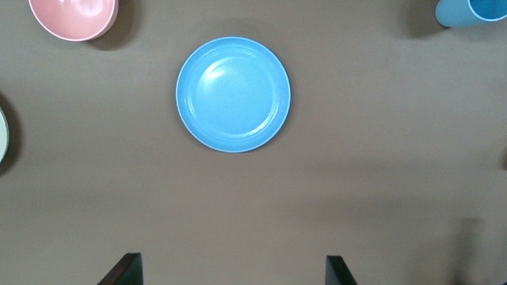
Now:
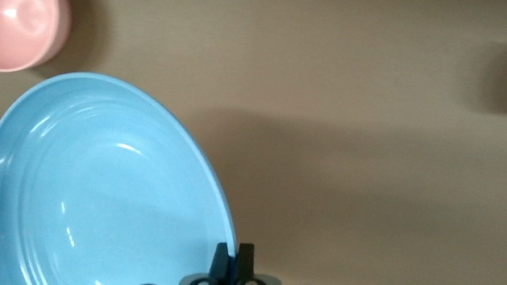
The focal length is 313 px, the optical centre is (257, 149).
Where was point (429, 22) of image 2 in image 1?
out of view
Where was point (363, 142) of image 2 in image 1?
[326, 68]
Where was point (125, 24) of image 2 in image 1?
[155, 4]
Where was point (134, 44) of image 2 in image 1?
[162, 17]
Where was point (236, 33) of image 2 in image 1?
[232, 2]
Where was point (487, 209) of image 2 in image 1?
[417, 106]
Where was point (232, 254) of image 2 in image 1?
on the gripper
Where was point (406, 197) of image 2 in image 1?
[361, 104]
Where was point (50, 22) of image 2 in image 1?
[104, 6]
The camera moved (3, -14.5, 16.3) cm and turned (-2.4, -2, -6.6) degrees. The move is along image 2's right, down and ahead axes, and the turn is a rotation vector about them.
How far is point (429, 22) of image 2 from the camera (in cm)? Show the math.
Match in image 1: out of view, so can't triangulate
Estimated depth ≈ 35.2 cm
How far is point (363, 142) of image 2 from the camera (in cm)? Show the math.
Match in image 1: (326, 68)
Lens distortion: small
Without the rotation = (326, 68) rotated by (2.4, 2, 6.6) degrees = (348, 62)
Shift in y = 62 − 142 = -80 px
Pixels from centre = 62 − 149 = -87 px
Depth = (focal length × move down − pixels from centre × move ahead) ÷ shift = (313 × (-14.5) − (-87) × 16.3) ÷ (-80) = (-4538.5 − (-1418.1)) ÷ (-80) = -3120.4 ÷ (-80) = 39.0 cm
